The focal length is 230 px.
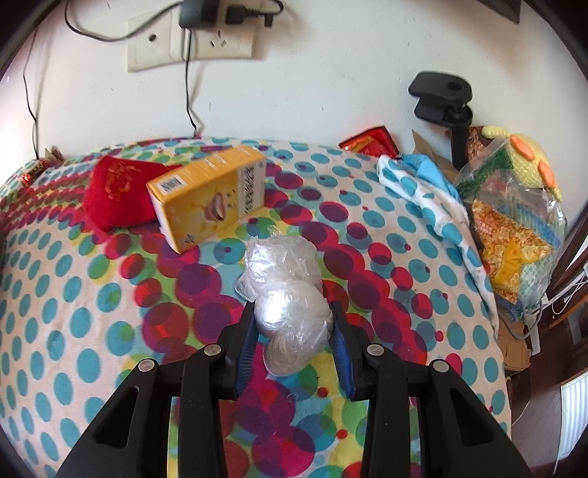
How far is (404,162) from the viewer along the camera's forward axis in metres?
0.298

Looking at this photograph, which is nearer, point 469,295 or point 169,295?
point 169,295

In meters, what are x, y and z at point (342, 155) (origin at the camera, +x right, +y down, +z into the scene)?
(0.067, -0.128, 0.282)

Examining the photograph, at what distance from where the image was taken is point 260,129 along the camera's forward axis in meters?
0.272

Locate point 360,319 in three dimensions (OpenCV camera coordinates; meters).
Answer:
(0.045, 0.047, 0.143)

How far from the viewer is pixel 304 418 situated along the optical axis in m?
0.100

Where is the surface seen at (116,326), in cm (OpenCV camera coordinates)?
(-11.8, 5.1, 11.0)

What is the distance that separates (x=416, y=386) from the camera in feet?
0.201

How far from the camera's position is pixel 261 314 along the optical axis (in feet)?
0.316

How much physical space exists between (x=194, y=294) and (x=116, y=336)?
6.6 centimetres

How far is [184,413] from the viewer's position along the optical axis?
0.153ft

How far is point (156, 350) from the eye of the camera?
10.9cm

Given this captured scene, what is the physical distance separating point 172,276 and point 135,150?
0.231m

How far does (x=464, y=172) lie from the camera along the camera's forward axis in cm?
23.2

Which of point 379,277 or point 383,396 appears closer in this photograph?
point 383,396

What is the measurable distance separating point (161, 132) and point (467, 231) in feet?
1.375

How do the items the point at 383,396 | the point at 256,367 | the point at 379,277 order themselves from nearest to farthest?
the point at 383,396
the point at 256,367
the point at 379,277

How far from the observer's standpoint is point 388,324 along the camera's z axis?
143 millimetres

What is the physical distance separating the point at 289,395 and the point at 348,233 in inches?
5.40

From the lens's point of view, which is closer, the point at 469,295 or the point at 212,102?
the point at 469,295

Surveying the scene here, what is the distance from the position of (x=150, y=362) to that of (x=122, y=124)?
33.9cm

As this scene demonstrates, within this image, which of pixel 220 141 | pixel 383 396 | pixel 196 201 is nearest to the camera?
pixel 383 396

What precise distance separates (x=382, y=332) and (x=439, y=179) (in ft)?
0.731
